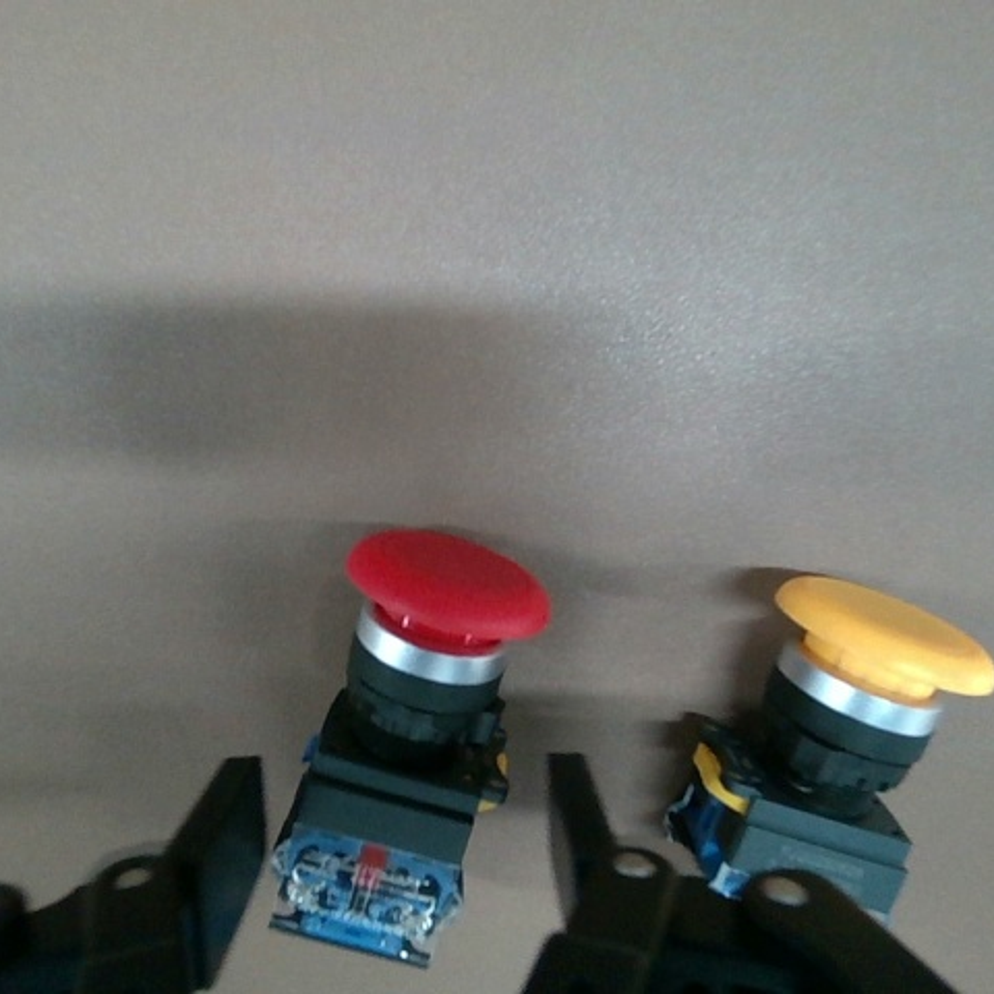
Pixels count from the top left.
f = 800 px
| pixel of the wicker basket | not in view |
